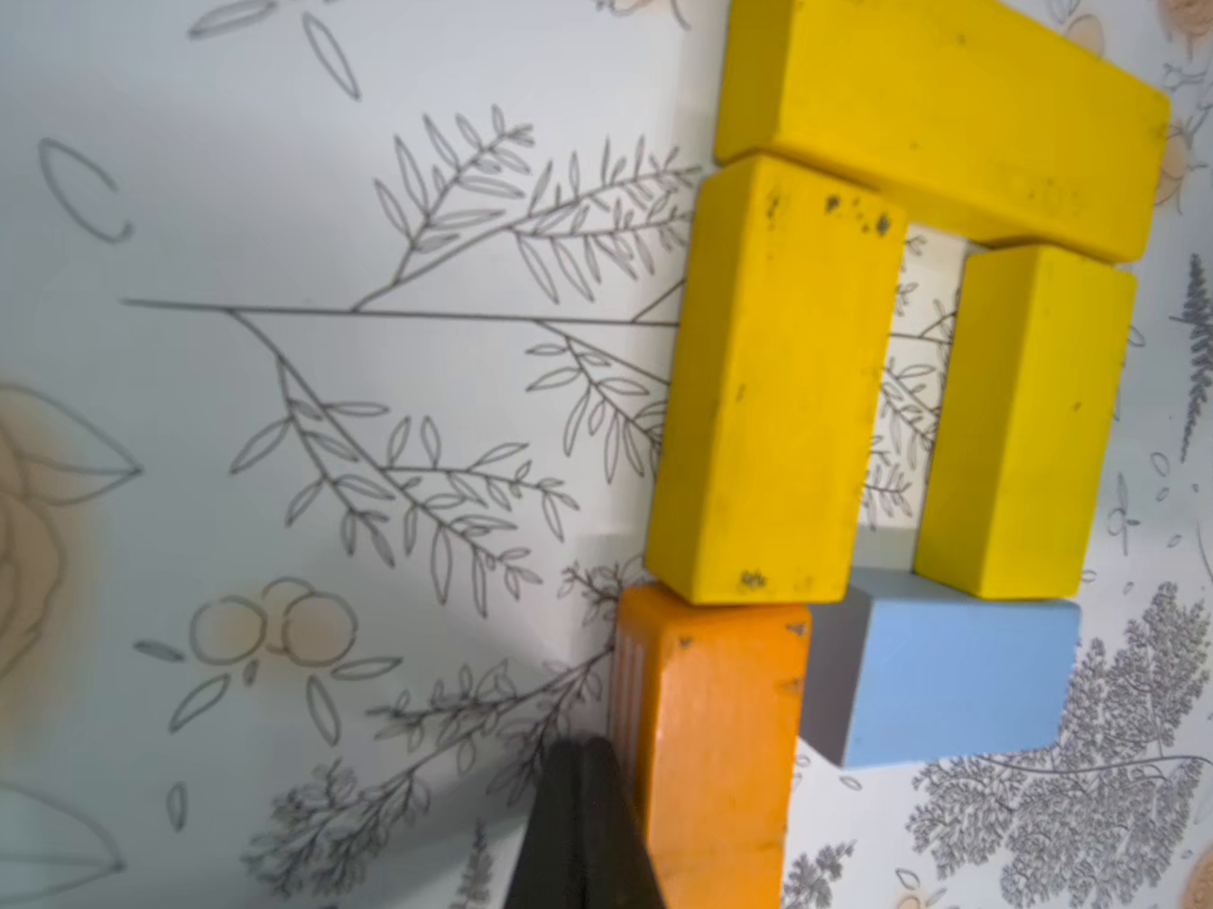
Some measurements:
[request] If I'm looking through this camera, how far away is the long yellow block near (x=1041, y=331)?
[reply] about 10.8 cm
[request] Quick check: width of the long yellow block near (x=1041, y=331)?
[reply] about 3.1 cm
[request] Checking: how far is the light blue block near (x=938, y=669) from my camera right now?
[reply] about 10.6 cm
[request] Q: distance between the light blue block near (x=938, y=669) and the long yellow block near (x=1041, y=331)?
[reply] about 5.9 cm
